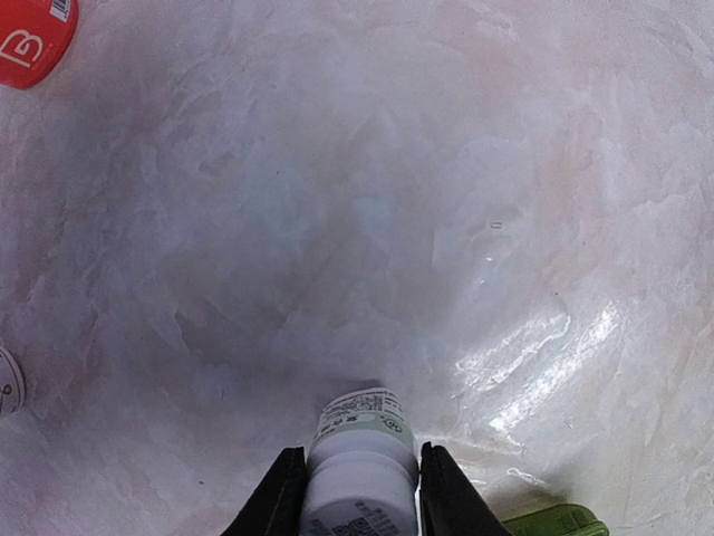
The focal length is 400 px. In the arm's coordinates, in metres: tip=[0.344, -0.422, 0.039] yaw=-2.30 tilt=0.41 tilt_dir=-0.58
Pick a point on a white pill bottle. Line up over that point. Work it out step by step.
White pill bottle: at (363, 468)
Where the gripper would land: (362, 463)
Gap right in the picture ≈ 0.002 m
Gap up in the picture ≈ 0.010 m
Picture right, in the arm's axes = (cos(yaw), sin(yaw)) = (cos(-2.30), sin(-2.30)) = (-0.666, -0.746)
Picture up, in the arm's axes = (-sin(yaw), cos(yaw)) = (0.746, -0.666)
Move = gap right × picture right + gap up × picture up = 0.002 × (-0.666, -0.746) + 0.010 × (0.746, -0.666) = (0.006, -0.008) m
New position = tip + move = (0.344, -0.422) + (0.006, -0.008) = (0.350, -0.430) m
Length of the move = √(0.006² + (-0.008)²) = 0.010 m
Lined up before moving (within 0.02 m)? 0.010 < 0.02, so yes
